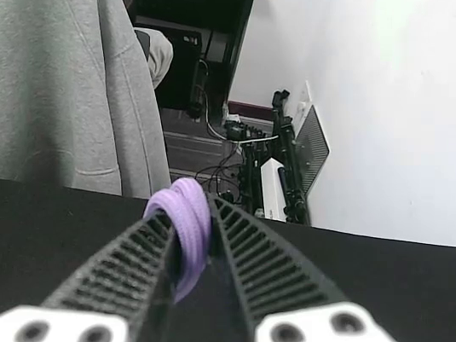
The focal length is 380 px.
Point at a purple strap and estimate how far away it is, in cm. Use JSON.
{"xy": [184, 227], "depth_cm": 11.7}
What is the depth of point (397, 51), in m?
0.954
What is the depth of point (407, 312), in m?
0.459
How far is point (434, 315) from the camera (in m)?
0.462
